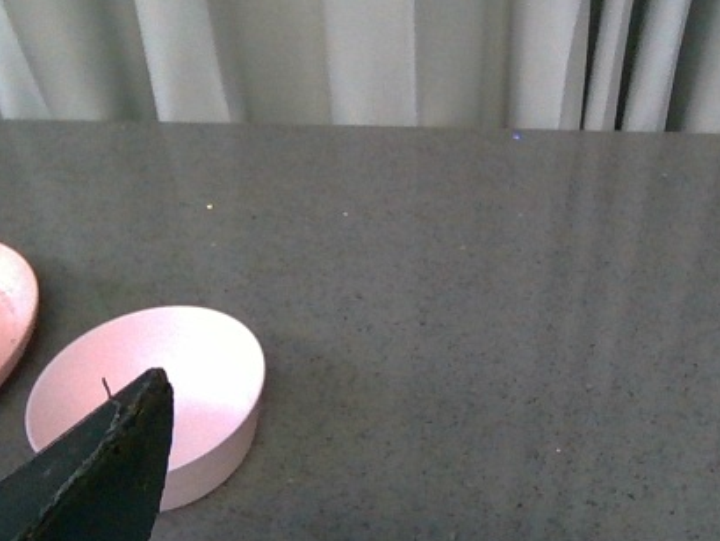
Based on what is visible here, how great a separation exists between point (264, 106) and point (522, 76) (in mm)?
272

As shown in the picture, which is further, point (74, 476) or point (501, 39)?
point (501, 39)

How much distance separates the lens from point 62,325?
0.484 meters

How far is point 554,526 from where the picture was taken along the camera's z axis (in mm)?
343

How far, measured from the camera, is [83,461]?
0.081 metres

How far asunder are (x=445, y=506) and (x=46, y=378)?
220 millimetres

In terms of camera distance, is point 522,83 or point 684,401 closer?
point 684,401

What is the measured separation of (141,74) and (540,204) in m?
0.446

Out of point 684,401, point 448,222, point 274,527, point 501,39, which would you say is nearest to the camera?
point 274,527

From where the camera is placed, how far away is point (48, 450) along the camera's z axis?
3.31 inches

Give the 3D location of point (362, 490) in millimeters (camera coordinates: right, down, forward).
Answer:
(2, 113, 366)

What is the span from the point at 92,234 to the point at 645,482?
44.5 centimetres

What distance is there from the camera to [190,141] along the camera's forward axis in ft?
2.333

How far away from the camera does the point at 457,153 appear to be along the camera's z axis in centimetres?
67.0

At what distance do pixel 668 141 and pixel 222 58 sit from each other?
0.454 metres

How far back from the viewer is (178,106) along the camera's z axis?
0.730 m

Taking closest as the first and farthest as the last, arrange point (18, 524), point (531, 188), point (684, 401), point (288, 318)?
point (18, 524)
point (684, 401)
point (288, 318)
point (531, 188)

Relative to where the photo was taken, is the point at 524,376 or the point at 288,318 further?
the point at 288,318

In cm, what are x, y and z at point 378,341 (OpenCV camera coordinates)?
(1.2, 4.5, 45.5)

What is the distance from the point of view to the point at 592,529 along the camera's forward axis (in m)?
0.341

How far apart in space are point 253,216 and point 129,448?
1.663ft

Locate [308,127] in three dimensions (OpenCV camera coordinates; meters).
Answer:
(-0.054, -0.151, 0.733)

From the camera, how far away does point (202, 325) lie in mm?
419
